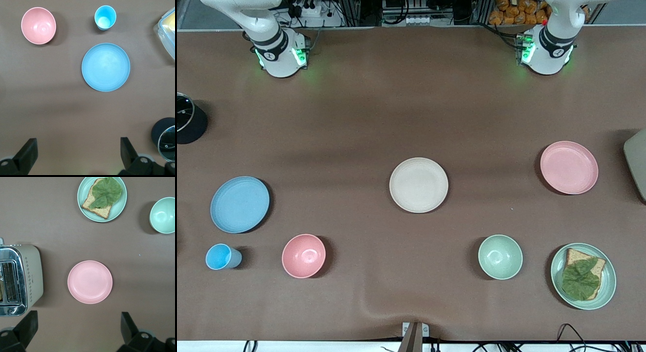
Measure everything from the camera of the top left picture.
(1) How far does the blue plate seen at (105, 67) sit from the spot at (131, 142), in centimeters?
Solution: Roughly 36.7 cm in a straight line.
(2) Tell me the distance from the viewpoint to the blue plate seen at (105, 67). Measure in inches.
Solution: 23.4 in from the camera.
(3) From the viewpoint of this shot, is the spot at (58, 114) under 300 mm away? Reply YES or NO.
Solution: NO
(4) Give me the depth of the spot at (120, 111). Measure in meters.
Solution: Approximately 0.626 m.
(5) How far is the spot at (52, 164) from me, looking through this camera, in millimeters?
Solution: Around 685 mm.
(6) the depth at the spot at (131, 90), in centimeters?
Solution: Roughly 61.0 cm from the viewpoint.
